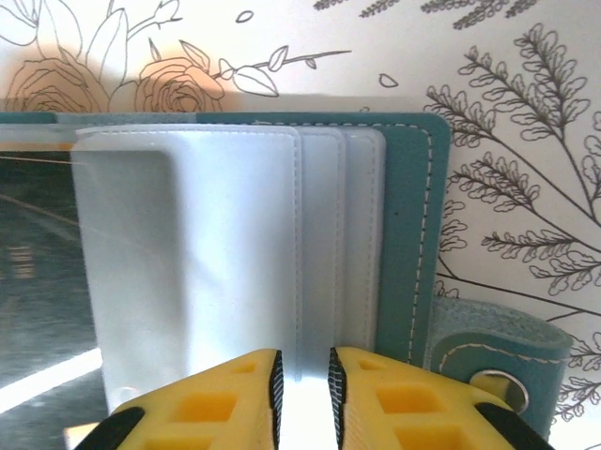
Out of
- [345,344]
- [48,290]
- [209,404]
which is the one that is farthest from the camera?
[48,290]

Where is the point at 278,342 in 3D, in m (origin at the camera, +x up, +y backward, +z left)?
(-0.030, -0.094, 0.006)

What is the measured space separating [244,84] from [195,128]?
0.016m

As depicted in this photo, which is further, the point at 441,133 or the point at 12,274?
the point at 12,274

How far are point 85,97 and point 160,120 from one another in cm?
2.9

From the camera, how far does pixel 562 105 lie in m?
0.071

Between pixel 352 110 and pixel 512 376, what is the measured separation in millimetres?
70

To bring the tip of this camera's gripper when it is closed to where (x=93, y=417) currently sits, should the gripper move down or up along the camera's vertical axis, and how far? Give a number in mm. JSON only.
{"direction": "down", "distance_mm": 32}

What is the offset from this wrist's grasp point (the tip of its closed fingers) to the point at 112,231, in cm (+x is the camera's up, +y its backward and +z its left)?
(3.4, -0.7, 5.4)

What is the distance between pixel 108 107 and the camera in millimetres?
99

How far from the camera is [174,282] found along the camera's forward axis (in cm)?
9.8

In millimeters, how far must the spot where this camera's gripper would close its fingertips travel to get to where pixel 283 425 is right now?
24

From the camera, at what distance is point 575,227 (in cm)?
7.6

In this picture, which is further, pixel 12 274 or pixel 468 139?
pixel 12 274

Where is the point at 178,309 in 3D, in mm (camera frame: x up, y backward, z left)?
(-23, -100, 34)

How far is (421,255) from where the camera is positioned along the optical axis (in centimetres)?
8.2

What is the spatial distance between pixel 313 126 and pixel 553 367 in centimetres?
7.5

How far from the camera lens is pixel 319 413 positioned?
0.099 meters

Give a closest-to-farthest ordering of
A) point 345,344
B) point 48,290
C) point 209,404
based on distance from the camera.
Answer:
point 209,404 < point 345,344 < point 48,290

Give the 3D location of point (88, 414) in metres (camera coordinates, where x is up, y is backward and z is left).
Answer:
(-0.066, -0.126, 0.075)

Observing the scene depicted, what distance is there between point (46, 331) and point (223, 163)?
89 millimetres

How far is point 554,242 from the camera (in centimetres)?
7.8

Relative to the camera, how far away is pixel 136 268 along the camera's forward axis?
10.0 cm

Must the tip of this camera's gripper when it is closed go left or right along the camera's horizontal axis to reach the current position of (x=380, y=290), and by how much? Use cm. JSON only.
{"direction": "right", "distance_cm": 1.7}

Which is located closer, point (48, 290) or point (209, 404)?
point (209, 404)

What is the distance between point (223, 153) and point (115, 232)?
0.134 feet

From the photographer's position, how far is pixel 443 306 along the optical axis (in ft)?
0.281
